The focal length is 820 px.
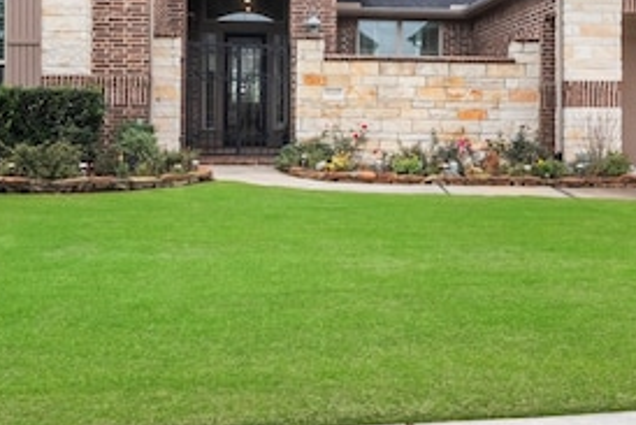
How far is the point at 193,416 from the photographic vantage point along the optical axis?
343 cm

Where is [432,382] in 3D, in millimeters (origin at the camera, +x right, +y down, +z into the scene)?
(522, 754, 3807)

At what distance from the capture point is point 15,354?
13.8 feet

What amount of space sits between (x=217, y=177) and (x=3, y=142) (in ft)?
9.81

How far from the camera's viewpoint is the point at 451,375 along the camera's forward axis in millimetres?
3904

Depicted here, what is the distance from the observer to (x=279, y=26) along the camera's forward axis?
16.8 meters

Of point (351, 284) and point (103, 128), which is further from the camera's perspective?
point (103, 128)

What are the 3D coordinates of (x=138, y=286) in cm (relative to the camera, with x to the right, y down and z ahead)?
(-119, 48, 558)

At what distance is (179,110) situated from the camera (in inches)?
528

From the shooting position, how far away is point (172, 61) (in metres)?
13.3

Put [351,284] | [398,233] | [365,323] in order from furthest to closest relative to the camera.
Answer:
[398,233]
[351,284]
[365,323]

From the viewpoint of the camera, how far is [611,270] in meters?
6.13

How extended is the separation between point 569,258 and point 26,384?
4297 millimetres

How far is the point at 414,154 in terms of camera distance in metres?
12.8

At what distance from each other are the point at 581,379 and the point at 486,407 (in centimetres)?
59

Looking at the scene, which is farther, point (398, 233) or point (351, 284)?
point (398, 233)

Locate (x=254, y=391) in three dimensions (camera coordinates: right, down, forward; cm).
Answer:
(-27, 77, 370)

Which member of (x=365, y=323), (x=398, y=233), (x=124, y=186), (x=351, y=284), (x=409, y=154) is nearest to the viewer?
(x=365, y=323)

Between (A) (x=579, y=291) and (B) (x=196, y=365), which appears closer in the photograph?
(B) (x=196, y=365)

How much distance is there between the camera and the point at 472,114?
13.6 metres

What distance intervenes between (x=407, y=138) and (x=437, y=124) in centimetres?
55

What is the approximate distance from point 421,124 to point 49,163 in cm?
600

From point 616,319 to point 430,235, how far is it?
286cm
